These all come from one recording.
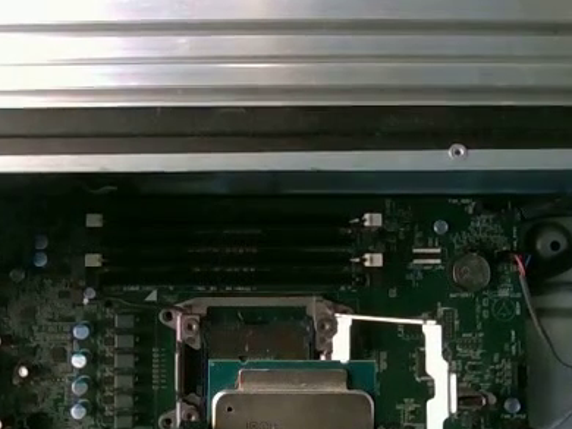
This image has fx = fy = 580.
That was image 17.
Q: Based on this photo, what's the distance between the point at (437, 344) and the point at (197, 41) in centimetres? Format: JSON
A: {"answer_cm": 21.5}
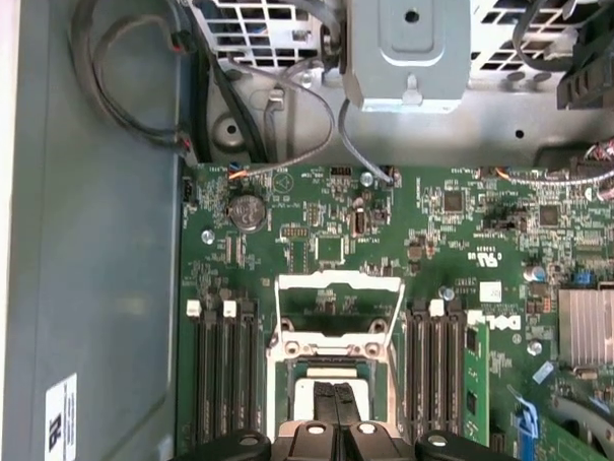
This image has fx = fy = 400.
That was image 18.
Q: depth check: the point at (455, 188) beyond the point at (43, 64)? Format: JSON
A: {"answer": true}
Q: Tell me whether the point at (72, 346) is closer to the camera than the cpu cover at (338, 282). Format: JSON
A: {"answer": true}
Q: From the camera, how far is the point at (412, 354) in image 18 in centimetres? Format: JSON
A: {"answer_cm": 23.1}
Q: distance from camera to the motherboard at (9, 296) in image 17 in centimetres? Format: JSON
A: {"answer_cm": 30.3}
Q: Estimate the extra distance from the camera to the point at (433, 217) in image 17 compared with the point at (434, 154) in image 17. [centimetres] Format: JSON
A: {"answer_cm": 15.1}
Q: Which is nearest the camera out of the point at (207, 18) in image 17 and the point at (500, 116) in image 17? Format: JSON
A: {"answer": "point at (500, 116) in image 17"}
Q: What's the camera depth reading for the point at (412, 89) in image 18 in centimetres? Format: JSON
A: {"answer_cm": 16.0}
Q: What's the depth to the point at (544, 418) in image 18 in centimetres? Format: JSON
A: {"answer_cm": 21.4}
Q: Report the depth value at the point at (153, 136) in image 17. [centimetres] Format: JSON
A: {"answer_cm": 16.3}
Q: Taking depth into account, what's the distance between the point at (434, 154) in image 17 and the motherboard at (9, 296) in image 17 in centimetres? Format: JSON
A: {"answer_cm": 24.2}
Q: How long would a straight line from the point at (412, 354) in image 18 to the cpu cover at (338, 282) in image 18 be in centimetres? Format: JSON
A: {"answer_cm": 5.9}
